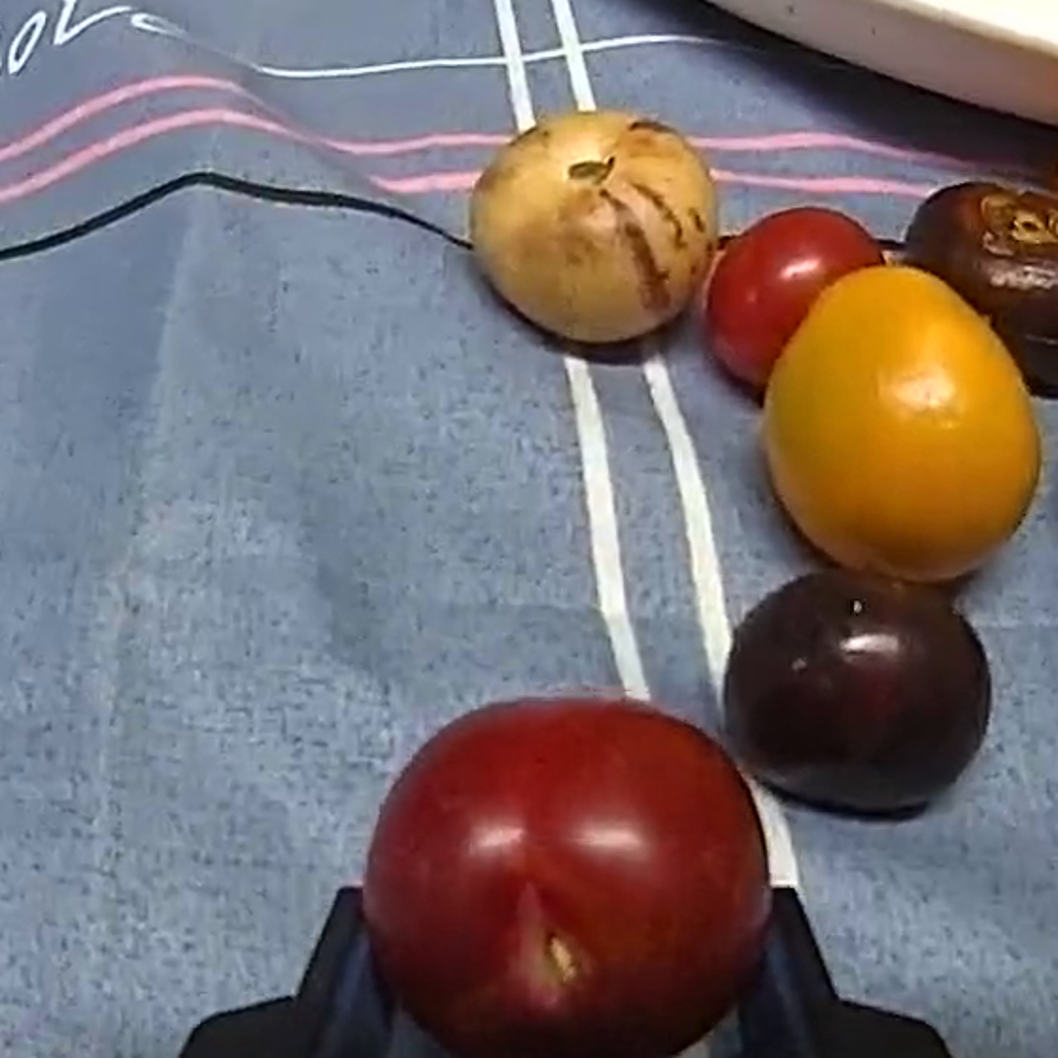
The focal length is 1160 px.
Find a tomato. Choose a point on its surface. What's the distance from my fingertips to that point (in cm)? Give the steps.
Where the fingertips would meet: at (557, 924), depth ≈ 13.1 cm
Tomato: at (567, 885), depth ≈ 9.4 cm
Ahead = object depth − fingertip depth = 9.4 − 13.1 = -3.7 cm
Right of the fingertips ≈ 0.1 cm
Down from the fingertips ≈ -1.3 cm
Straight-line distance = √(ahead² + right² + down²) = √((-3.7)² + 0.1² + (-1.3)²) = 3.9 cm
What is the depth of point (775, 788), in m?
0.137
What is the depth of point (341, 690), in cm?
14.2
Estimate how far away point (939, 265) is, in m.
0.178
